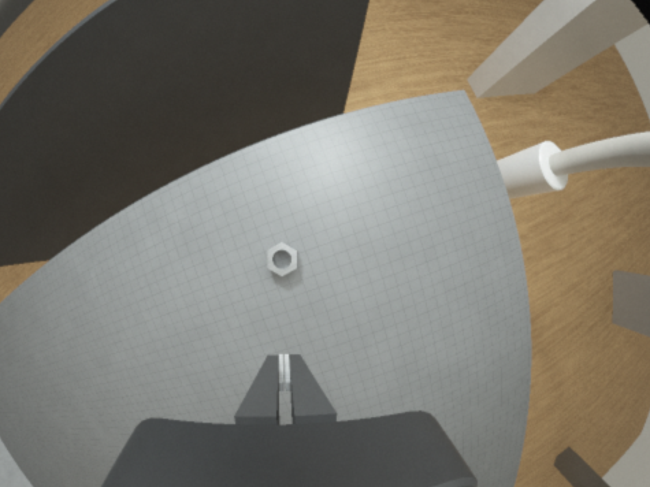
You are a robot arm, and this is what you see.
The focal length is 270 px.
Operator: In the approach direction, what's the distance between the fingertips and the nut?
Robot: 218 mm
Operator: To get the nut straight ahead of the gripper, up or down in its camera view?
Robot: up
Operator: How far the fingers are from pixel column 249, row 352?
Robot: 264 mm
